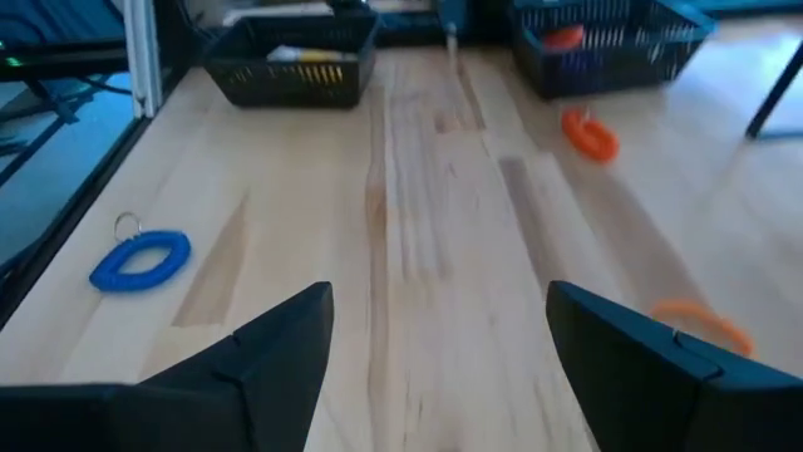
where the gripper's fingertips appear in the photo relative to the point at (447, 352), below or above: above
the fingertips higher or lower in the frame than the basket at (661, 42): lower
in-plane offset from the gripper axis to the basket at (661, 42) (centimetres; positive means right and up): (20, 8)
